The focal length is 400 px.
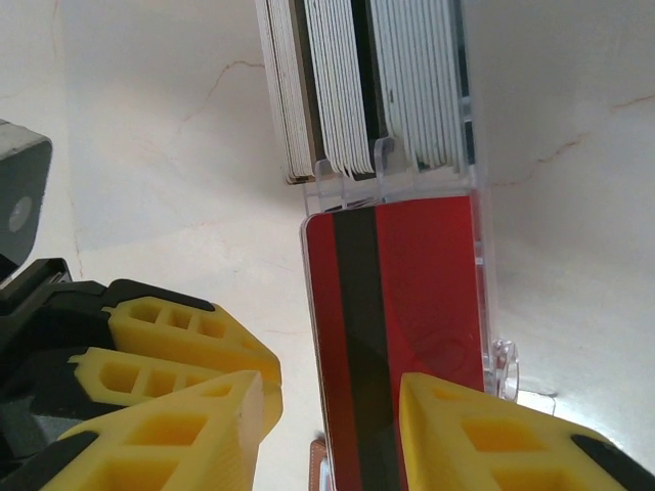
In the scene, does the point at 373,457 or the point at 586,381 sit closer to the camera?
the point at 373,457

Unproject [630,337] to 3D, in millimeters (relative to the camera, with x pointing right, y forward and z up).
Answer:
(117, 152, -35)

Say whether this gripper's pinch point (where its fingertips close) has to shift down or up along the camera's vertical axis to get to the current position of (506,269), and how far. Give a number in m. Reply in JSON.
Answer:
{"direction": "up", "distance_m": 0.023}

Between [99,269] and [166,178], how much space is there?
0.155 m

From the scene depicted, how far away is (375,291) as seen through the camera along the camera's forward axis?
0.100 metres

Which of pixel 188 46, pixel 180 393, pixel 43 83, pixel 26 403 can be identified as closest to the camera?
pixel 180 393

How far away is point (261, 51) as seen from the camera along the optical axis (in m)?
0.222

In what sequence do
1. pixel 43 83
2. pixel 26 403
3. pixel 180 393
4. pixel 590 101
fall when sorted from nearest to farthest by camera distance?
pixel 180 393, pixel 26 403, pixel 590 101, pixel 43 83

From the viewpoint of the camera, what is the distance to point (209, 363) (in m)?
0.143

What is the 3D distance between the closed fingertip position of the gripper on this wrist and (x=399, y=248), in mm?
37

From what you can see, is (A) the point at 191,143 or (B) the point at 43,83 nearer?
(A) the point at 191,143

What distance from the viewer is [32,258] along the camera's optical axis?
479 millimetres

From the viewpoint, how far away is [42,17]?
13.77 inches

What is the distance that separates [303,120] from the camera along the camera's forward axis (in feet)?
0.484

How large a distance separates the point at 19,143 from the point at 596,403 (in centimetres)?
21.9

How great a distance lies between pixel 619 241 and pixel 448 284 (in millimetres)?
96

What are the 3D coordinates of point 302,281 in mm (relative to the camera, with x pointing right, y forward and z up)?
(-14, 241, -22)

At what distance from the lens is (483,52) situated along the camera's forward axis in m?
0.160

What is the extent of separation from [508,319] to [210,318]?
12.7 cm

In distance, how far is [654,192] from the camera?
0.139m

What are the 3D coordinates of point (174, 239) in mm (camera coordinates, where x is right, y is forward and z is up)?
(-115, 307, 4)

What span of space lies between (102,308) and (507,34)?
0.181m

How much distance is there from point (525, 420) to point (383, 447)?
0.050 meters

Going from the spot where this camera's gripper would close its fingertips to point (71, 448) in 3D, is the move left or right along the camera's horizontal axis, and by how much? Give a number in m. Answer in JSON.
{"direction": "left", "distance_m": 0.039}

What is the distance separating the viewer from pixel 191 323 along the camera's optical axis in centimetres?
15.0

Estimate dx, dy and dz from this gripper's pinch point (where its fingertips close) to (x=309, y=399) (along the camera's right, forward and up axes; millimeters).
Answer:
(-12, 165, -66)

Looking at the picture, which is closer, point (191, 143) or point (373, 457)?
point (373, 457)
